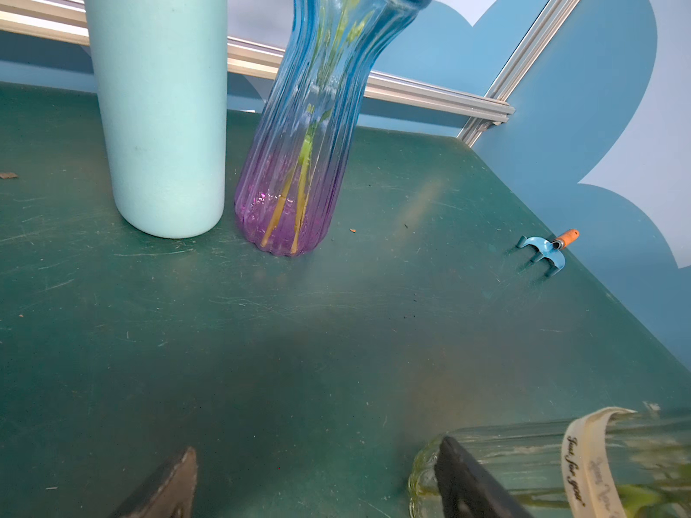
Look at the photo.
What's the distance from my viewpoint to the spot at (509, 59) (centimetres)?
64.8 centimetres
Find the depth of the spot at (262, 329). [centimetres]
24.3 centimetres
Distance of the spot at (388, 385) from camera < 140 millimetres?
Nope
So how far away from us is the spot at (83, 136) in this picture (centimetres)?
28.2 centimetres
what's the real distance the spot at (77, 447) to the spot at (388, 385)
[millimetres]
228 millimetres
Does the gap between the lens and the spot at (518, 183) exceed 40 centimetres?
Yep
